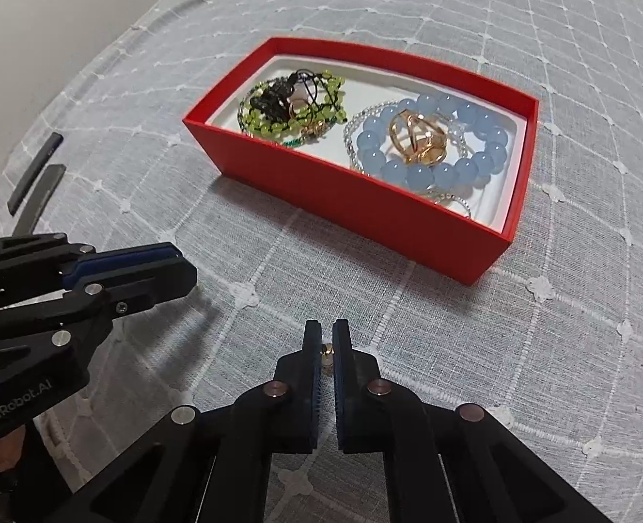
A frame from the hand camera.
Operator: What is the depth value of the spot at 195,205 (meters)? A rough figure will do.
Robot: 0.16 meters.
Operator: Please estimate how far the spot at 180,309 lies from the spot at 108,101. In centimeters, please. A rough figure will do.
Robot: 34 centimeters.
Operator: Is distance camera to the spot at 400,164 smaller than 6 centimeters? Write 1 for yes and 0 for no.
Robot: 0
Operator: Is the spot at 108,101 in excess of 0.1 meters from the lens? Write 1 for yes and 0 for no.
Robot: 1
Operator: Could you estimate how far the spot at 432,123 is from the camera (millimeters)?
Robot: 112 millimeters.
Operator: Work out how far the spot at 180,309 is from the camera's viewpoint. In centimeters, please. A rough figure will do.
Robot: 14 centimeters.
